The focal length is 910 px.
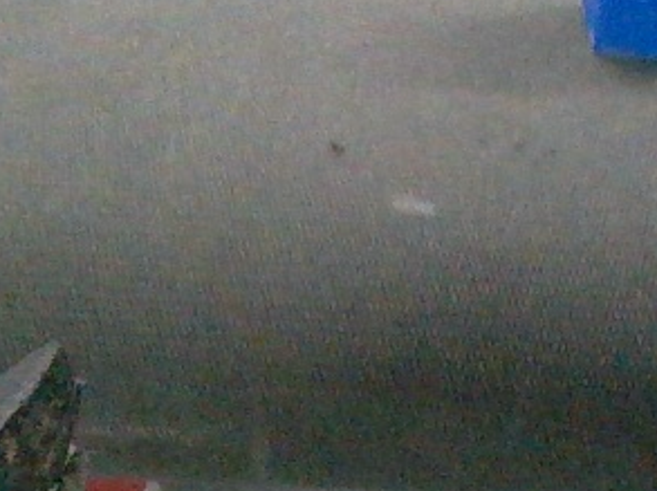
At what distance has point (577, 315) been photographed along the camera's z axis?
0.661 ft

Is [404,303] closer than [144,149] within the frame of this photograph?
Yes

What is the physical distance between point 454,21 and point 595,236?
123mm

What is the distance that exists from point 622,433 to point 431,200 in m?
0.071

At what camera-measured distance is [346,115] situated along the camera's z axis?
25.1 cm

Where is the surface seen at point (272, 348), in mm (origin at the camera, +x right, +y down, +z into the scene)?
(-12, 23, 206)

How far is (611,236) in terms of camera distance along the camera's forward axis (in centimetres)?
21.2

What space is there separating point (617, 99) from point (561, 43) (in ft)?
0.140

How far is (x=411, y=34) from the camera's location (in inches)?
11.73

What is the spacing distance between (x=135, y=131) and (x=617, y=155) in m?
0.128

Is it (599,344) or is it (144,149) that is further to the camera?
(144,149)

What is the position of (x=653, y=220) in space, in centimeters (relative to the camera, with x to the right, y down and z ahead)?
(7.9, -0.6, 21.5)

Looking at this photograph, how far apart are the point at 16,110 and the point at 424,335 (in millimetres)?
132

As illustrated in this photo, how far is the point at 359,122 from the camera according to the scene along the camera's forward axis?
24.8cm

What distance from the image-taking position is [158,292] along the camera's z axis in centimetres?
21.1

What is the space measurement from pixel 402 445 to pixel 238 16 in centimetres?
16.5

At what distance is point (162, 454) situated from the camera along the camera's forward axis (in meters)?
0.224

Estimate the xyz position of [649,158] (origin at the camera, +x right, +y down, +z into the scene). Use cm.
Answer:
(8.4, -2.3, 23.2)

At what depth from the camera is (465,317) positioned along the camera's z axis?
0.664 ft

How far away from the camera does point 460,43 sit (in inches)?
11.50
